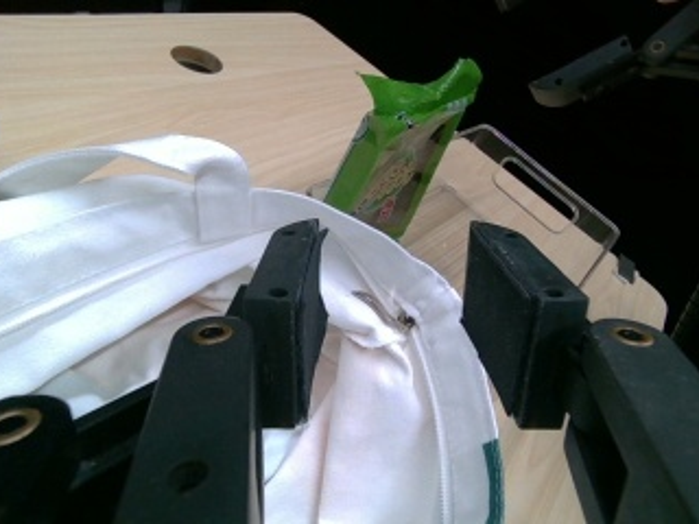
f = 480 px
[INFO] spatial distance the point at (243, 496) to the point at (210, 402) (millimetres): 15
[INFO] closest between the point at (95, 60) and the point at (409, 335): point at (409, 335)
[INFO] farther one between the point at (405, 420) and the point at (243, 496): point at (405, 420)
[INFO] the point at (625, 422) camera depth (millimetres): 60
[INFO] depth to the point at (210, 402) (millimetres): 61
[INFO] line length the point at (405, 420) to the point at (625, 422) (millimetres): 169
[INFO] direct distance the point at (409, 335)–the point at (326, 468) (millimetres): 73
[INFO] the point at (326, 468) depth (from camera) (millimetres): 219
